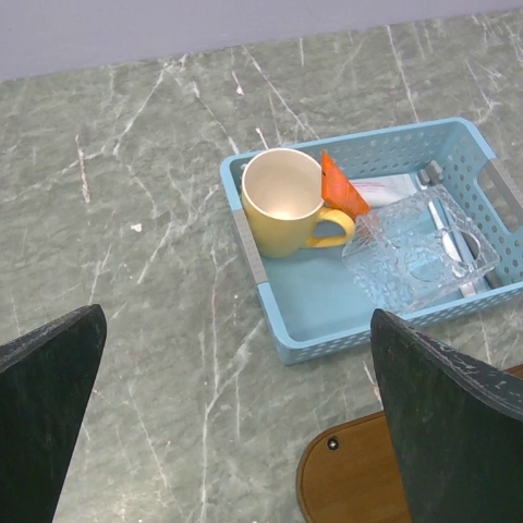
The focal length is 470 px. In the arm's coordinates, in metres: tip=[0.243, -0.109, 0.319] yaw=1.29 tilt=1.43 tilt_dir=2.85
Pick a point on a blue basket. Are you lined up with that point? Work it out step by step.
Blue basket: pixel (318, 309)
Going straight down, the gripper lands at: (210, 463)
Error right in the picture ≈ 0.103 m
Error up in the picture ≈ 0.151 m
Picture right, in the arm's axes = (cos(yaw), sin(yaw)) = (cos(1.29), sin(1.29)) = (0.277, 0.961)
Picture up, in the arm's axes = (-sin(yaw), cos(yaw)) = (-0.961, 0.277)
Move = error right · picture right + error up · picture up = 0.103 · (0.277, 0.961) + 0.151 · (-0.961, 0.277) = (-0.117, 0.141) m
New position = tip + move = (0.243, -0.109) + (-0.117, 0.141) = (0.126, 0.032) m
Distance to move = √((-0.117)² + 0.141²) = 0.183 m
Lined up (within 0.02 m)? 0.183 ≥ 0.02, so no
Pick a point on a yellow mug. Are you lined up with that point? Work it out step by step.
Yellow mug: pixel (283, 201)
Going straight down, the gripper lands at: (210, 463)
Error right in the picture ≈ 0.055 m
Error up in the picture ≈ 0.226 m
Picture right, in the arm's axes = (cos(yaw), sin(yaw)) = (cos(1.29), sin(1.29)) = (0.277, 0.961)
Picture up, in the arm's axes = (-sin(yaw), cos(yaw)) = (-0.961, 0.277)
Move = error right · picture right + error up · picture up = 0.055 · (0.277, 0.961) + 0.226 · (-0.961, 0.277) = (-0.202, 0.115) m
New position = tip + move = (0.243, -0.109) + (-0.202, 0.115) = (0.041, 0.006) m
Distance to move = √((-0.202)² + 0.115²) = 0.232 m
Lined up (within 0.02 m)? 0.232 ≥ 0.02, so no
